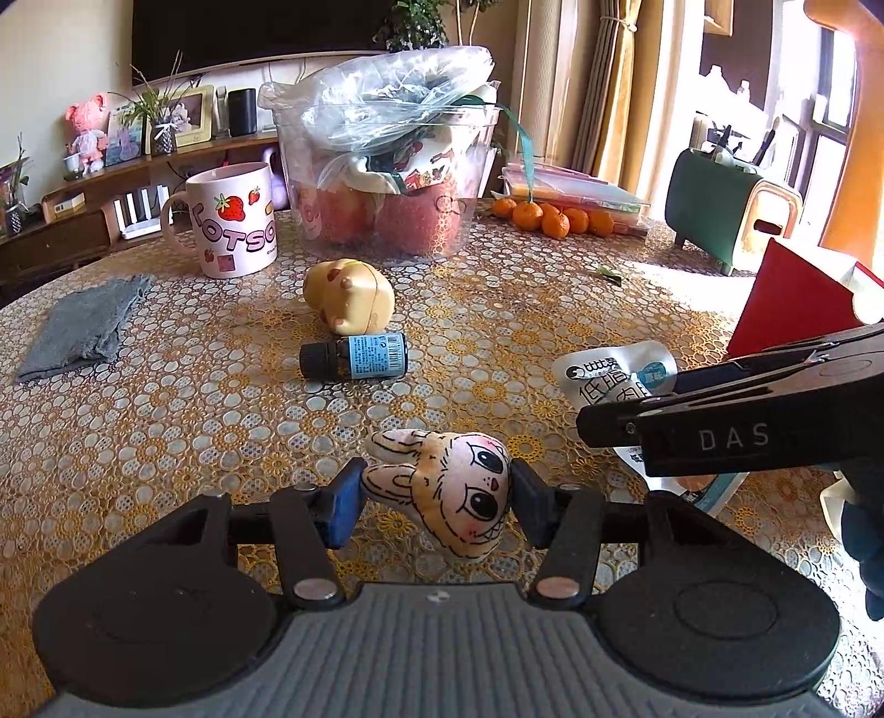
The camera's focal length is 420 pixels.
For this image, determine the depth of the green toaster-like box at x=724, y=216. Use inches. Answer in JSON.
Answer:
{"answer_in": 15.6}
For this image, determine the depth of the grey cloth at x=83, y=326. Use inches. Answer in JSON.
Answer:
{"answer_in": 9.9}
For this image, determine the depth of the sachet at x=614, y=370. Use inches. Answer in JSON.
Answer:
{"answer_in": 7.7}
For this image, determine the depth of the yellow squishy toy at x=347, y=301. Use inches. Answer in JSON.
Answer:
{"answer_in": 9.4}
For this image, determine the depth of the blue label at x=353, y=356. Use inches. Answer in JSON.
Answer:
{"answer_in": 8.8}
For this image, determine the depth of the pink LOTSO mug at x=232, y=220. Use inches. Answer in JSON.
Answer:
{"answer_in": 12.1}
